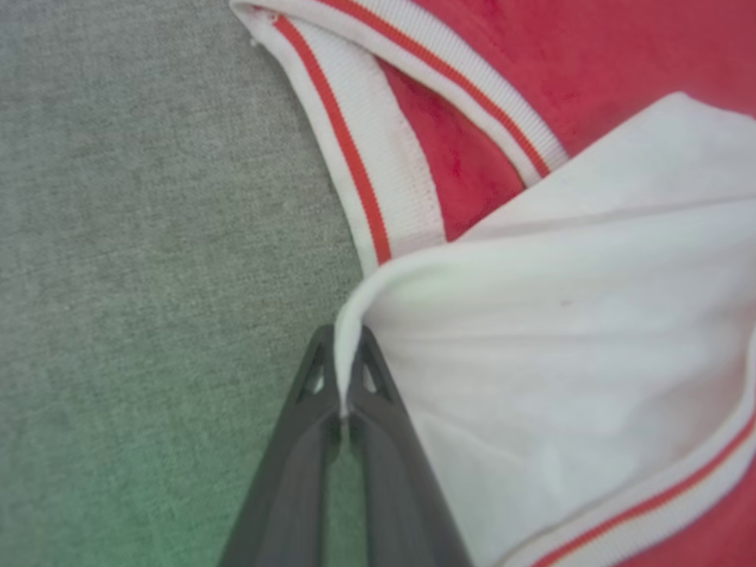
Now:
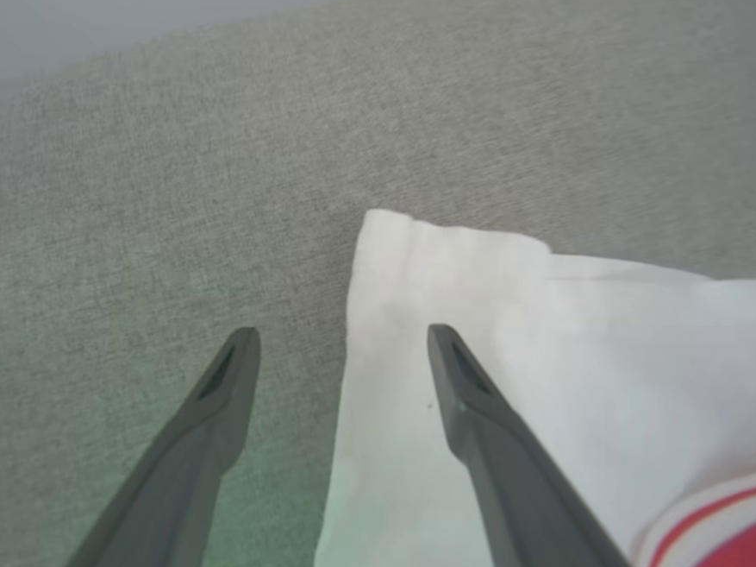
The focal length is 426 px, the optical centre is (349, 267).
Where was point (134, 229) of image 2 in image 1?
out of view
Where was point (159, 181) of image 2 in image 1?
out of view
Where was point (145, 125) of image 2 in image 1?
out of view
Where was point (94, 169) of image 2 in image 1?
out of view
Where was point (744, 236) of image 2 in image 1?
out of view
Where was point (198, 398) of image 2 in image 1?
on the gripper
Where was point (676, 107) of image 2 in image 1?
out of view
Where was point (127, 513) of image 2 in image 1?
on the gripper
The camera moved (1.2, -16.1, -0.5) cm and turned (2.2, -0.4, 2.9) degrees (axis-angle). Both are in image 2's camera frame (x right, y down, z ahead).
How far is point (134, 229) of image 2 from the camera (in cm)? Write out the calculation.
Same point in image 1: out of view, so can't triangulate
Depth: about 15.1 cm
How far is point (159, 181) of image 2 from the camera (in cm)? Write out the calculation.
Same point in image 1: out of view, so can't triangulate
Depth: about 15.7 cm
